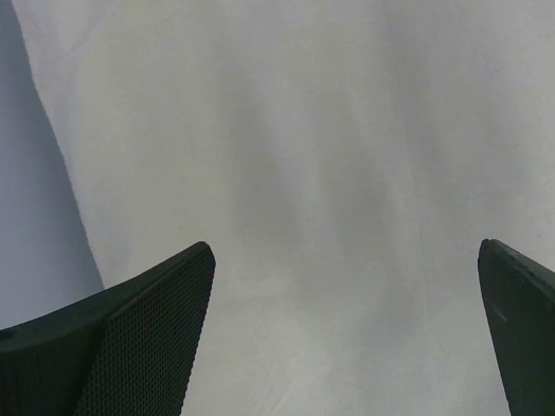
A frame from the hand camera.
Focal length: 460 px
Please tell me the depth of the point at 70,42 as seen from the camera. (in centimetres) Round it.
29
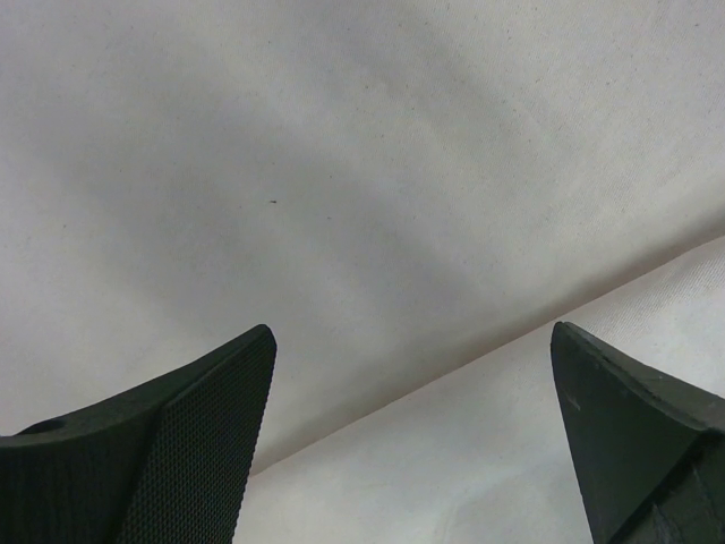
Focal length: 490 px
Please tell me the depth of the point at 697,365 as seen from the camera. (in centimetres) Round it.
18
